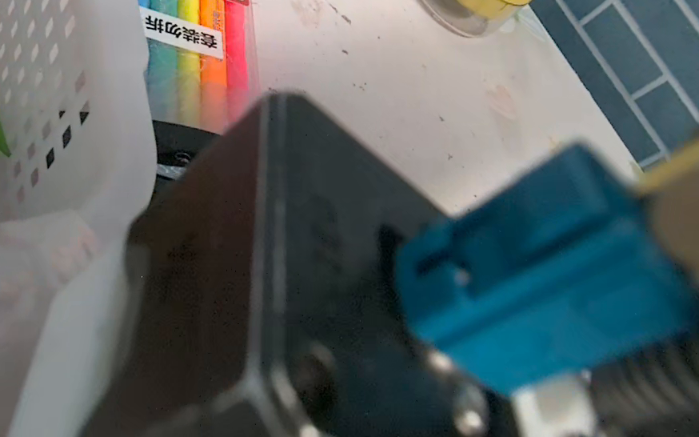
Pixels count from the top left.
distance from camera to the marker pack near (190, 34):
29.0 cm
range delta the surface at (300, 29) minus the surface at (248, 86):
6.5 cm
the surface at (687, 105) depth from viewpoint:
57.9 cm
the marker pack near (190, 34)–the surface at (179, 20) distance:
1.0 cm
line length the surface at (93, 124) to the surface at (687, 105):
58.8 cm
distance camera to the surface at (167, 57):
27.6 cm
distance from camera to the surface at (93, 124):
15.2 cm
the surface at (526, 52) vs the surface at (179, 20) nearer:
the surface at (179, 20)
